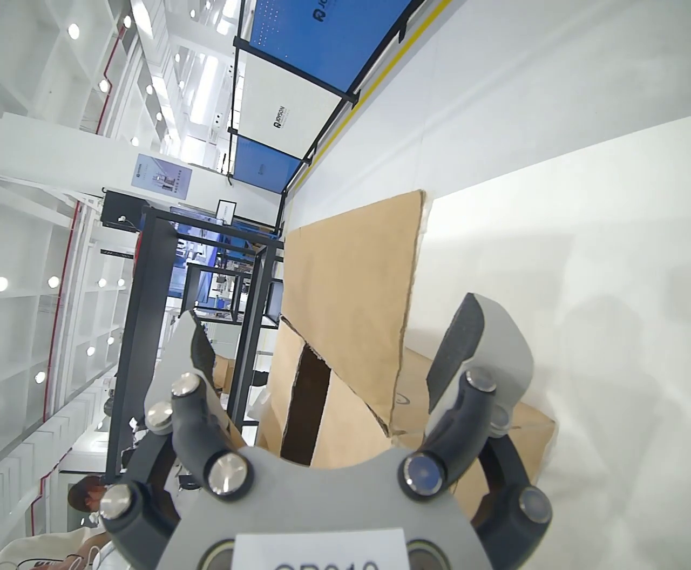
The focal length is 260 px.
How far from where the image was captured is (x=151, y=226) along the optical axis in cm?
66.3

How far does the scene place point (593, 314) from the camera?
191mm

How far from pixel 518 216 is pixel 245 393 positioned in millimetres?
785

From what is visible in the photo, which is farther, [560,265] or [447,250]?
[447,250]

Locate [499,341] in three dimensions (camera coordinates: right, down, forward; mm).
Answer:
(48, 17, 77)

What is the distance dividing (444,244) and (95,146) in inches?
163.59

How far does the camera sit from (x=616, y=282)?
180mm

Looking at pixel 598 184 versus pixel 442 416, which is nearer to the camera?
pixel 442 416

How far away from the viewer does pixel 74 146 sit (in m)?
2.771

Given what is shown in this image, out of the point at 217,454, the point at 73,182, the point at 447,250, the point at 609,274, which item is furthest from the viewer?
the point at 73,182

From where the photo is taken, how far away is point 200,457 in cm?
6.1

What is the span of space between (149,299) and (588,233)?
0.918 metres

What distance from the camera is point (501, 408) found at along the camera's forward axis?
0.072 m

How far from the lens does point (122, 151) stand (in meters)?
2.919

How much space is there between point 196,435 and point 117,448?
870 mm

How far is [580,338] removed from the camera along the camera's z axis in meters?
0.197

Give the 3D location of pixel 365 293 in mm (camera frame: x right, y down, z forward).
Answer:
(18, 7, 171)

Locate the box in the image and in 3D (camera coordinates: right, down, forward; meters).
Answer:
[346, 281], at (0.007, -0.001, 0.197)
